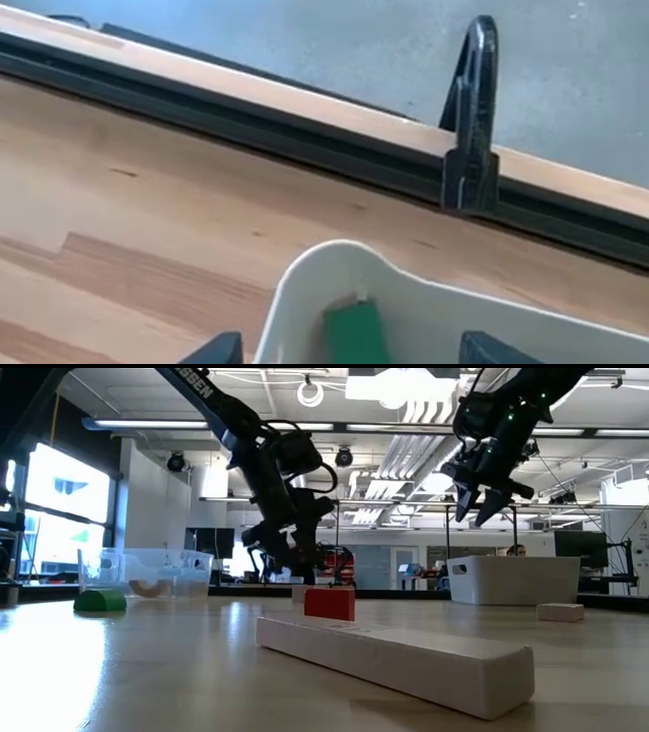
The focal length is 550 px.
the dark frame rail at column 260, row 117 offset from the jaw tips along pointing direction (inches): 7.8
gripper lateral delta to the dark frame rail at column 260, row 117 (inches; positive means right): -1.3
